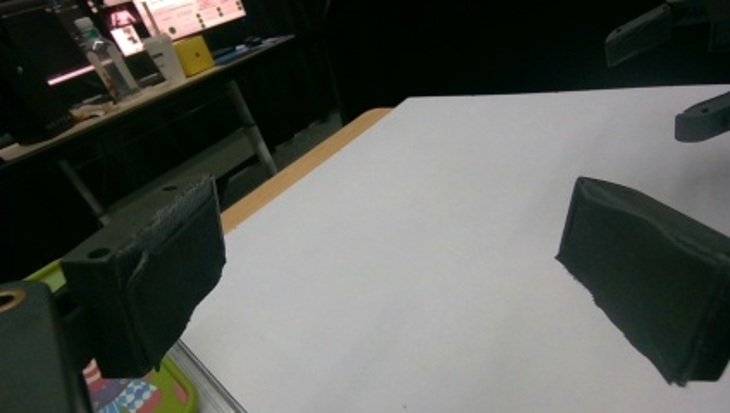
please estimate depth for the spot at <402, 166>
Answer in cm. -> The depth is 47.6cm.
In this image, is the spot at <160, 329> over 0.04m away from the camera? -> Yes
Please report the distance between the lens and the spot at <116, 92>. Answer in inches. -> I'd say 46.3in.
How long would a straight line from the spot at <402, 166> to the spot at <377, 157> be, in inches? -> It's about 2.0in.
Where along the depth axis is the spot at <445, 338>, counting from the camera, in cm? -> Its depth is about 25.2cm.
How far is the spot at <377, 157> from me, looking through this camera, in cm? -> The depth is 51.5cm.
